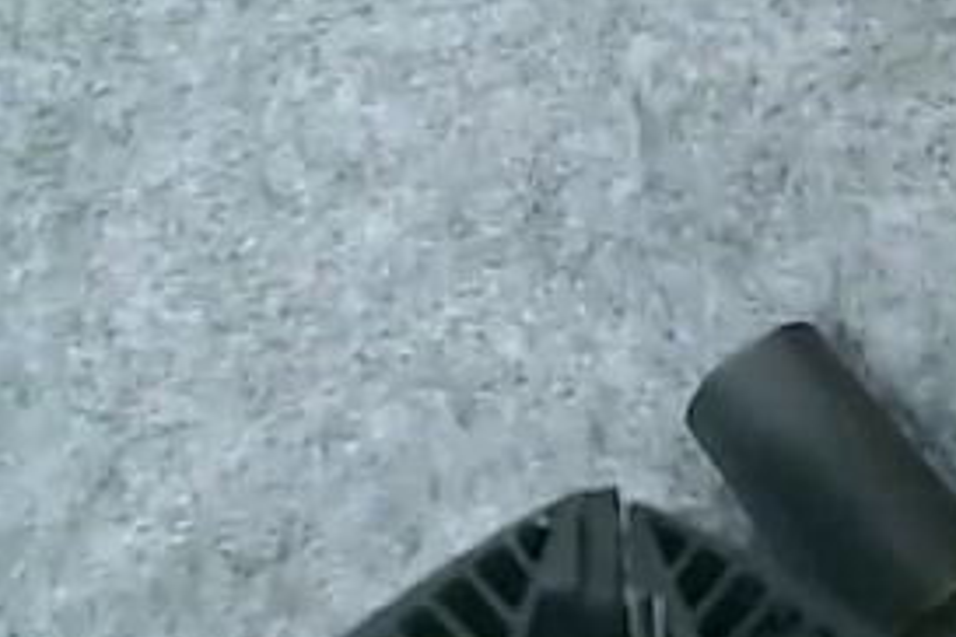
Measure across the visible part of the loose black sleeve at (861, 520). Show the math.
Physical size ≈ 3.6 cm
Edges: (726, 358), (954, 633)
Size in pixels = √((954 - 726)² + (633 - 358)²) = 357 px
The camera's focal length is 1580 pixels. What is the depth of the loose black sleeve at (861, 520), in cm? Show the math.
Depth = focal length × physical size / size in pixels = 1580 × 3.6 / 357 = 15.9 cm
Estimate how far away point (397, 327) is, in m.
0.191
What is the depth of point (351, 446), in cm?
18.5
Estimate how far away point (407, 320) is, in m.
0.191
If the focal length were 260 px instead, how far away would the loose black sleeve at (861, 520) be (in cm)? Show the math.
Depth = focal length × physical size / size in pixels = 260 × 3.6 / 357 = 2.6 cm
